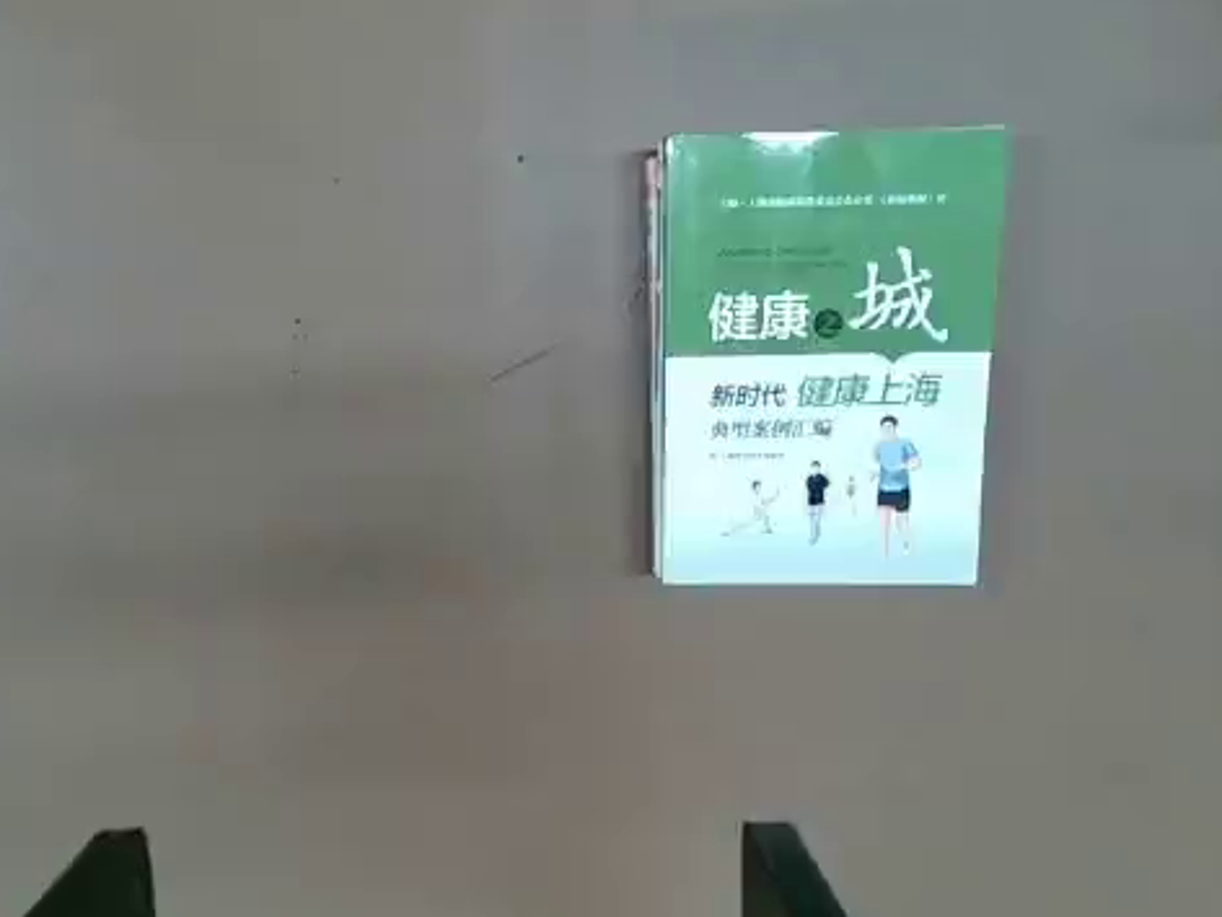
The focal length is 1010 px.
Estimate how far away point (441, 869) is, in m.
0.64
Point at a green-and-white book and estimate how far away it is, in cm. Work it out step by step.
Pixel: (829, 361)
Edges: (828, 130), (828, 584)
Size in pixels = 584 - 130 = 454 px
Actual size ≈ 23.9 cm
Depth = focal length · actual size / size in pixels = 1010 · 23.9 / 454 = 53.2 cm
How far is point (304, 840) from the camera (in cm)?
64.3
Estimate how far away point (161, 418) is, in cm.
58.9
